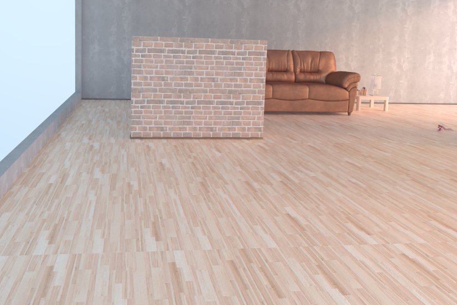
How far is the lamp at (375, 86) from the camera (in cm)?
836.3
